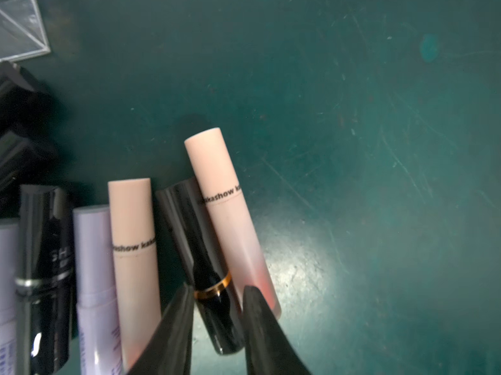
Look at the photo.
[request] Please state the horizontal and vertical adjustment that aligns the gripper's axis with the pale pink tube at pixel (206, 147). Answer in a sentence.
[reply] Move 5 mm left and 56 mm up.
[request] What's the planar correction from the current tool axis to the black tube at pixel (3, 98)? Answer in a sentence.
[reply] Shift 89 mm left and 75 mm up.
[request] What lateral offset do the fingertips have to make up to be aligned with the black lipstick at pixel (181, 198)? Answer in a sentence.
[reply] That's 17 mm left.
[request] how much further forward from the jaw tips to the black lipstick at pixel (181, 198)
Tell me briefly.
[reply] Estimated 19 mm.
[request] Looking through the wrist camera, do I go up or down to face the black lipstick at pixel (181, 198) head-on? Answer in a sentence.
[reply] Move up in the image.
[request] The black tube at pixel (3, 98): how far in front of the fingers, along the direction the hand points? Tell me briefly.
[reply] 31 mm in the pointing direction.
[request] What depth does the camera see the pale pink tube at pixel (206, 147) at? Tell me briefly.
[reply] About 94 mm.
